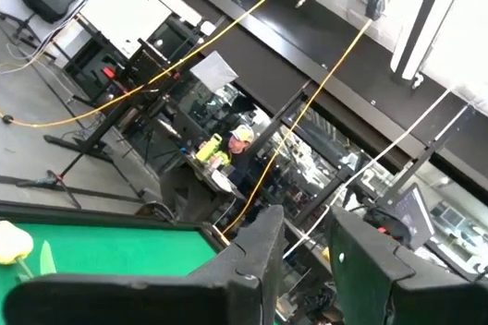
Q1. Estimate the left/right move needed to align the gripper with the stem.
A1. left by 271 millimeters

Q2. What planar move lines the claw up with the yellow tulip located at (6, 240), no forward motion?
A2. left by 277 millimeters and down by 115 millimeters

Q3. How far ahead of your fingertips is the yellow tulip located at (6, 240), counting only the way the gripper faces?
A3. 160 millimeters

Q4. wrist view, how much up or down to line the jaws with the stem?
A4. down by 139 millimeters

